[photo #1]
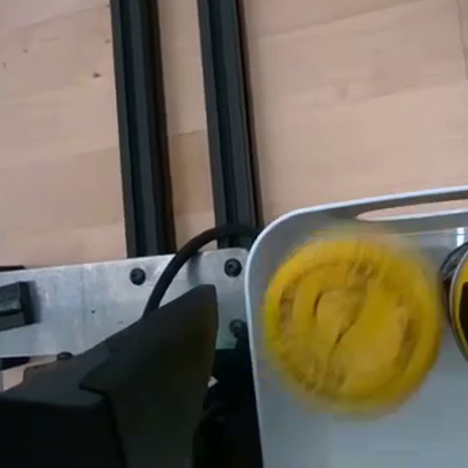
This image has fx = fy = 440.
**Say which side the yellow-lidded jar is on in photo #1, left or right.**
Right.

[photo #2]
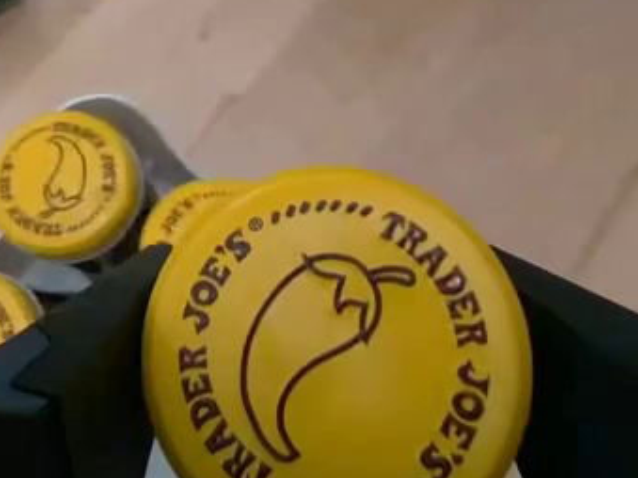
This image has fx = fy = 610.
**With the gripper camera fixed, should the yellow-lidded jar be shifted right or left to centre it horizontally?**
Right.

